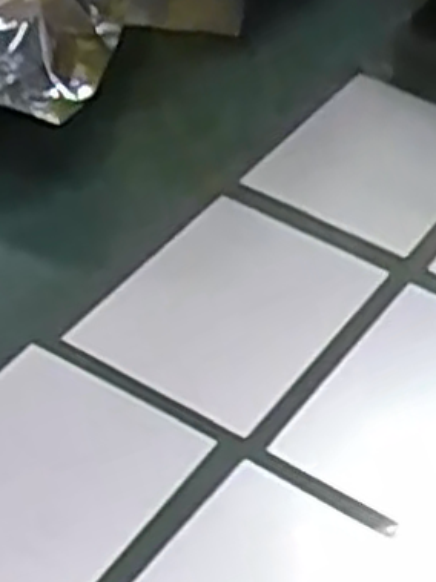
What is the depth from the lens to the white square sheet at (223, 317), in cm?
38.6
